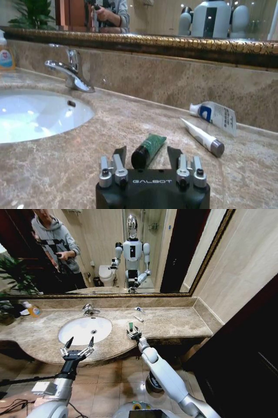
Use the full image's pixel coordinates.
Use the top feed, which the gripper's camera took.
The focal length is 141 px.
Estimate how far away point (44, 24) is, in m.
1.019
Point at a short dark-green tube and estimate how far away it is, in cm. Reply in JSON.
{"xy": [148, 151], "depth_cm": 22.5}
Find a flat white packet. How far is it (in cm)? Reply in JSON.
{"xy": [215, 115], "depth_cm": 39.1}
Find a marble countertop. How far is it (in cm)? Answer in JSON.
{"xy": [65, 160], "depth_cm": 21.7}
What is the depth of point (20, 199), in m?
0.155
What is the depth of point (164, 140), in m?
0.288
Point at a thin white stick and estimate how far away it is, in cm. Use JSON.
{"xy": [202, 136], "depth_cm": 29.7}
